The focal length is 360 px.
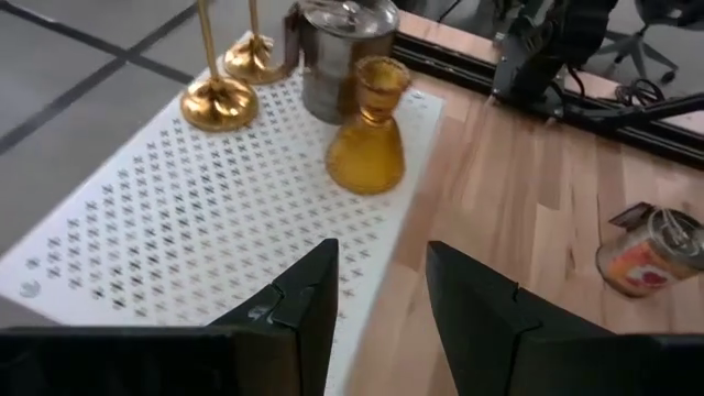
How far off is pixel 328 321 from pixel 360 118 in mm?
204

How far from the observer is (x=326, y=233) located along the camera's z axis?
26.5cm

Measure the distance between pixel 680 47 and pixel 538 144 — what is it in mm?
3070

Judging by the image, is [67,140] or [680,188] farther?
[67,140]

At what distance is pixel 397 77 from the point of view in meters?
0.239

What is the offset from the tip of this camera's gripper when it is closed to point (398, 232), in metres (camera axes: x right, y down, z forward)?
(0.024, 0.005, 0.166)

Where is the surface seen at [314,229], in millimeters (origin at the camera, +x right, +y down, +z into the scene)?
(-30, 21, 267)

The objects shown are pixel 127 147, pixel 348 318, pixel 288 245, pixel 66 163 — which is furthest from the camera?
pixel 66 163

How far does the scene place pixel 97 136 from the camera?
156.5 cm

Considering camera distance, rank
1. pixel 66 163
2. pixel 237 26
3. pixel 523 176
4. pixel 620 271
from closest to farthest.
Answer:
pixel 620 271 → pixel 523 176 → pixel 66 163 → pixel 237 26

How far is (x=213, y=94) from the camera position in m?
0.311

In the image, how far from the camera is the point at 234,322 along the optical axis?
0.061 metres

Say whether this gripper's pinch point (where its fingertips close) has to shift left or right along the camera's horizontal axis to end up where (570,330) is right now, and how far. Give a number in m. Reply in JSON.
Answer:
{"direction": "right", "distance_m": 0.025}

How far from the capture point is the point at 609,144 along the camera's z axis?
0.614 metres

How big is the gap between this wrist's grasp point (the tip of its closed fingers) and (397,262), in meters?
0.333

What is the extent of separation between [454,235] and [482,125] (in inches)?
9.11

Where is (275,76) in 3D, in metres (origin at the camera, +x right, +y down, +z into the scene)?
(-0.078, -0.123, 0.351)

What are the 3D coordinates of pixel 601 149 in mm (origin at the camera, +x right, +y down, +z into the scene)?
(422, -89, 604)

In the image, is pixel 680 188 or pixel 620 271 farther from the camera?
pixel 680 188

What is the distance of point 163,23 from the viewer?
2.008m

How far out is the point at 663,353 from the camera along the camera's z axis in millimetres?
35

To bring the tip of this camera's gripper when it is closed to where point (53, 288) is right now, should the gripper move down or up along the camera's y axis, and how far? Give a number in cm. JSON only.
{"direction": "down", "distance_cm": 3.6}

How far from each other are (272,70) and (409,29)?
0.480 m

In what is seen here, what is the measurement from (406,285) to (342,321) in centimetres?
20.1

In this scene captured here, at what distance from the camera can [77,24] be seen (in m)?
1.927

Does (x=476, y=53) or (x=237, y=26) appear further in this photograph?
(x=237, y=26)

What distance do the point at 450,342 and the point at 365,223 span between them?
189mm
